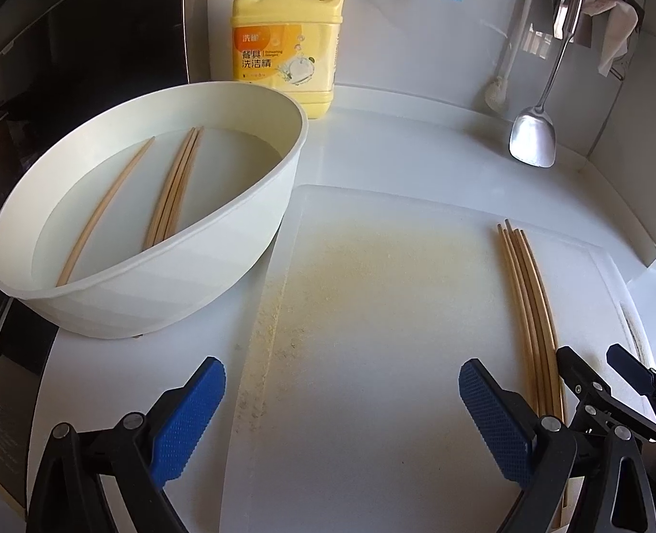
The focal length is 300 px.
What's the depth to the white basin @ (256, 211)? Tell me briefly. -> The scene depth at the white basin @ (256, 211) is 14.8 cm.
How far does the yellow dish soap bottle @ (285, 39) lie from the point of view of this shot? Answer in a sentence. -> The distance from the camera to the yellow dish soap bottle @ (285, 39) is 27.3 cm.
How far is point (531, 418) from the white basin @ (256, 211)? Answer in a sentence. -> Point (531, 418) and the white basin @ (256, 211) sit about 14.7 cm from each other.
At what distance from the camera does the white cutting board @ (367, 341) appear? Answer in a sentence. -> The white cutting board @ (367, 341) lies at roughly 16.1 cm from the camera.
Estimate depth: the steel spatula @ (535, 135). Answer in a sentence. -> Seen from the camera, the steel spatula @ (535, 135) lies at a depth of 33.3 cm.
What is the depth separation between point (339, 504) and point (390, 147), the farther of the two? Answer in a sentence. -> How much farther point (390, 147) is than point (339, 504) from the camera: 22.8 cm.
